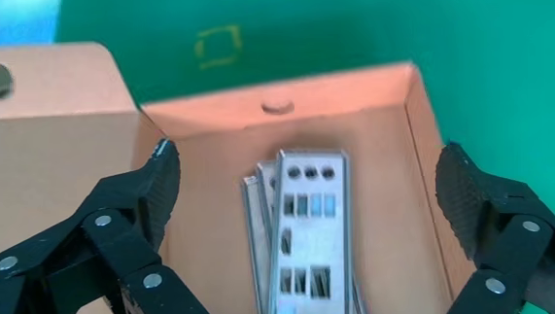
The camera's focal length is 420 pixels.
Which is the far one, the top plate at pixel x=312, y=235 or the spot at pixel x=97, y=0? the spot at pixel x=97, y=0
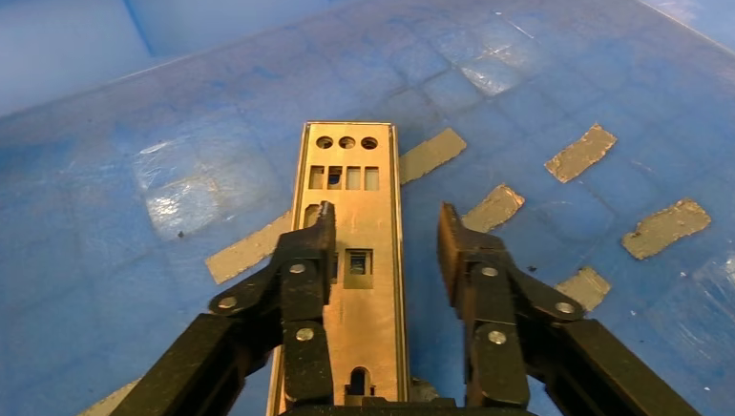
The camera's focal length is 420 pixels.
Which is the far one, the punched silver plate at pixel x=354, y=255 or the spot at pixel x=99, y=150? the spot at pixel x=99, y=150
